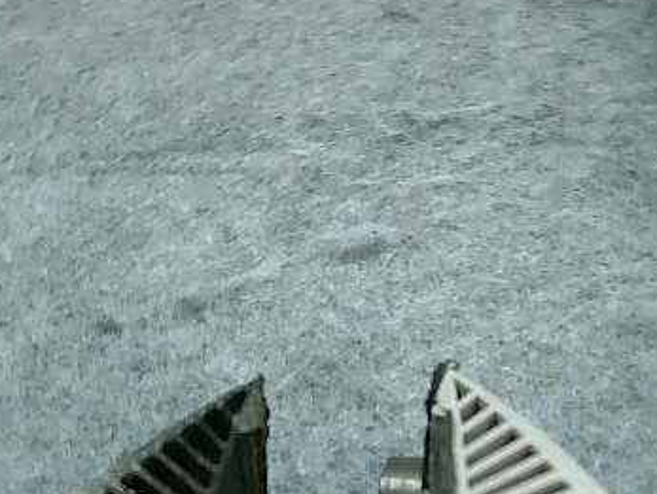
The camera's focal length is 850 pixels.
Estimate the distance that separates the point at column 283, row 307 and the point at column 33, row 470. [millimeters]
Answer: around 69 millimeters
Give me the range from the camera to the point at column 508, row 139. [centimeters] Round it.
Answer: around 20 centimeters
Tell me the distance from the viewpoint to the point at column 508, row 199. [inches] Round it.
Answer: around 7 inches
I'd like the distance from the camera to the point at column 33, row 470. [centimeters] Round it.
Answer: around 20 centimeters
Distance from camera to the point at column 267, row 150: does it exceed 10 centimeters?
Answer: yes
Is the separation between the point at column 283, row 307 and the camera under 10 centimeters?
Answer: no
